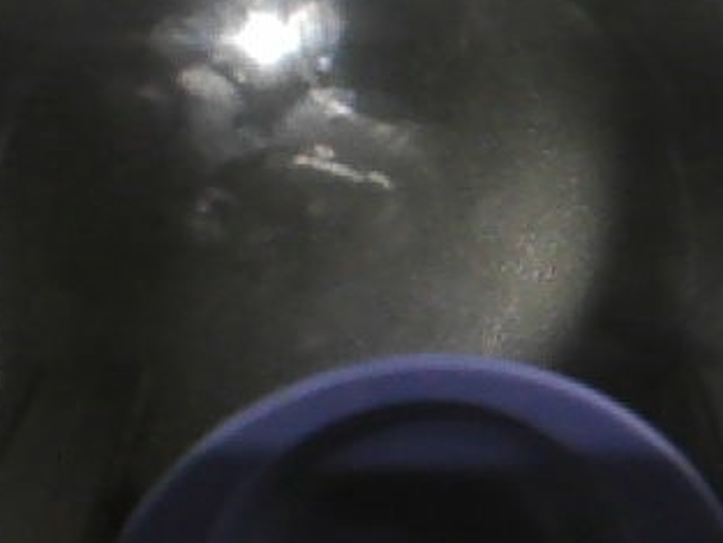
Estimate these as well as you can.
[request] Camera-to-point (553, 197) range (millimetres)?
[reply] 224
[request] I'm trying to tell which is farther from the camera, point (428, 359) or point (580, 107).
[reply] point (580, 107)
[request] Between point (578, 474) and point (525, 176), which is at greater depth?
[reply] point (525, 176)
[request] Point (502, 380) is how far from the camera (millimetres)?
[reply] 96
